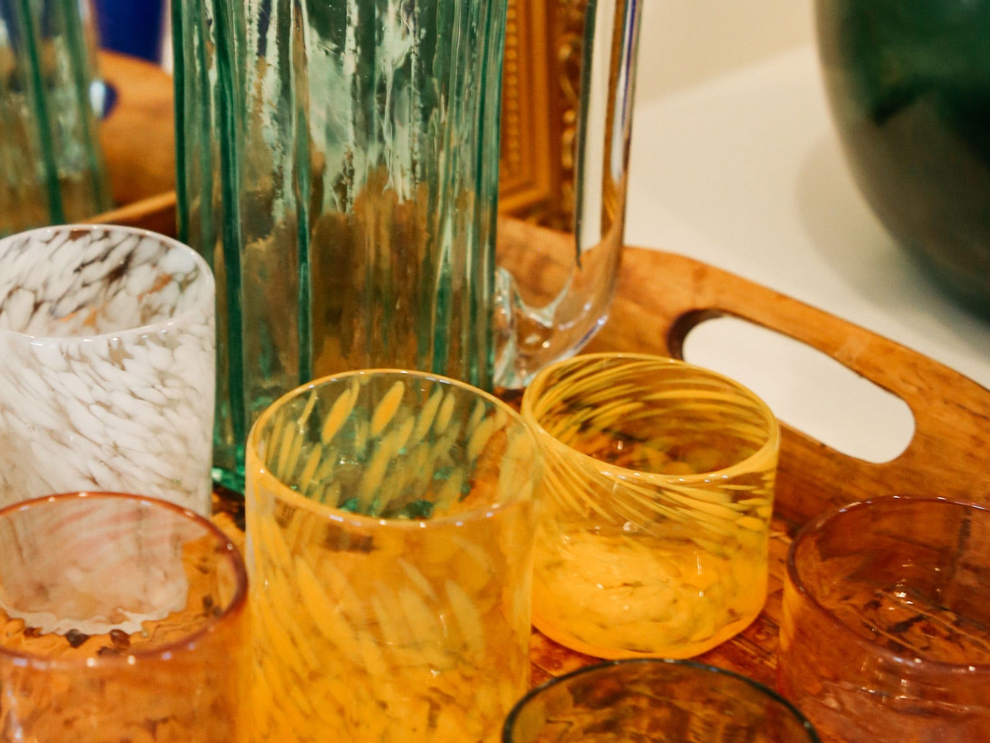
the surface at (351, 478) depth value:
75.5 cm.
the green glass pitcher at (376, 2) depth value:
76.5 cm.
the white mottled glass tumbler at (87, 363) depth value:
73.8 cm.
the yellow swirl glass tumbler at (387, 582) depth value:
68.7 cm.
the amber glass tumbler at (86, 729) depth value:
65.4 cm.
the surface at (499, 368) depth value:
87.2 cm.
